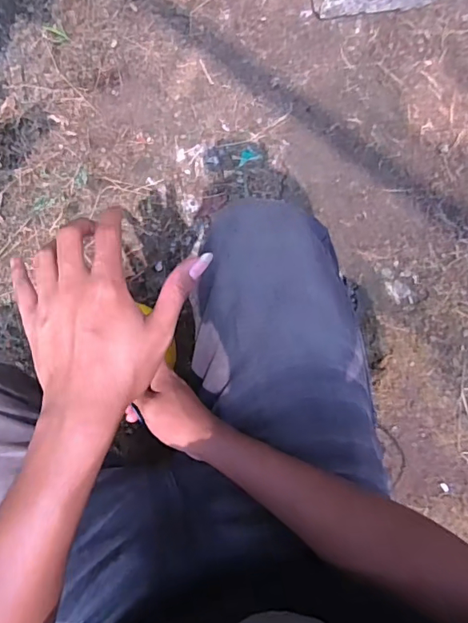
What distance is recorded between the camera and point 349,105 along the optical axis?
32.64 inches

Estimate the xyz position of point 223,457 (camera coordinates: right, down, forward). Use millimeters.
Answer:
(-11, 128, 443)

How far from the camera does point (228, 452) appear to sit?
441mm

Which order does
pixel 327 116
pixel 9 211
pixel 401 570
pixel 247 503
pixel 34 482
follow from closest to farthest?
pixel 34 482, pixel 401 570, pixel 247 503, pixel 9 211, pixel 327 116

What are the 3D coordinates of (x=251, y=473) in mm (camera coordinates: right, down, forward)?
(13, 138, 435)

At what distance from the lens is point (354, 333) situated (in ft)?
1.69

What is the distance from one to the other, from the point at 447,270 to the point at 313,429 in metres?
0.47

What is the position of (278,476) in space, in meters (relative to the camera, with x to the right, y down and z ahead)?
(0.036, 0.138, 0.428)

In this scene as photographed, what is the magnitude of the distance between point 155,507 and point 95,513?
0.197 ft

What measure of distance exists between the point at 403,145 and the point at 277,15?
1.003 feet

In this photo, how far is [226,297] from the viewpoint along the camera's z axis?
0.51m

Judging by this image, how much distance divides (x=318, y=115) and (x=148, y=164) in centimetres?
29.4

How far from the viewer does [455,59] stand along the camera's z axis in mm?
862

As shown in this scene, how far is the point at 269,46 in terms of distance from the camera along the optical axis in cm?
81.9

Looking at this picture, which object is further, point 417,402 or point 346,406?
point 417,402

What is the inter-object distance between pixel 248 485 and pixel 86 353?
0.705ft

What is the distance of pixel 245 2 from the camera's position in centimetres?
81.5

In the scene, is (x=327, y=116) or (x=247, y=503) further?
(x=327, y=116)

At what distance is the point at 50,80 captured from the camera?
763 mm

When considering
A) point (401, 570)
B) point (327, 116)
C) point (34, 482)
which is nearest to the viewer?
point (34, 482)

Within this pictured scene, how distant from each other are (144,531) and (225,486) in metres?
0.08

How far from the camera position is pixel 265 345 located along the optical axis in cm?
47.9

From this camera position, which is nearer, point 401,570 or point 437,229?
point 401,570
